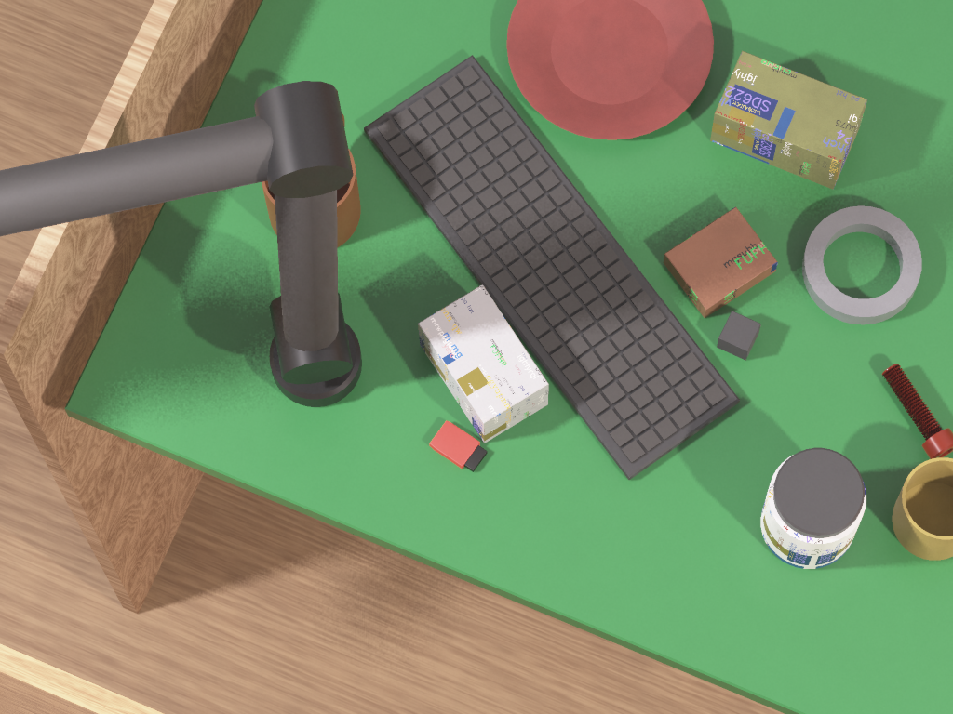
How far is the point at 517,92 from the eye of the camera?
3176 mm

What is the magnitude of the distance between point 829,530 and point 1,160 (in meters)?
1.59

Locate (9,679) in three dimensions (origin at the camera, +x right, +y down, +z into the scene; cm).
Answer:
(-37.0, 25.6, 257.2)

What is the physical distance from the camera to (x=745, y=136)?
310.7 centimetres

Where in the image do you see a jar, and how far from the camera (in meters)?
[812,508], 2.921 meters

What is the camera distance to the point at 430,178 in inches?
123.35

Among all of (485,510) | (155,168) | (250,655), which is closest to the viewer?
(155,168)

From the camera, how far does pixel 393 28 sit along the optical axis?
3.20 metres

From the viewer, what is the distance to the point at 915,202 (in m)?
3.14

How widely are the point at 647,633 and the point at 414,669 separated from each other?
968 mm

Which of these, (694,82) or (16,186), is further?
(694,82)

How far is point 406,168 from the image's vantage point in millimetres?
3139

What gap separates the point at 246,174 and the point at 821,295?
0.77m

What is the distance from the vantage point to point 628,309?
121.71 inches

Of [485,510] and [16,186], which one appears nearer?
[16,186]

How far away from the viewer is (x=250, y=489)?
3.08 metres

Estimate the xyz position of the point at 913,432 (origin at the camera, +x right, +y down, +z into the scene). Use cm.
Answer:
(41.3, 7.2, 307.0)

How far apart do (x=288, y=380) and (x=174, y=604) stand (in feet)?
3.37
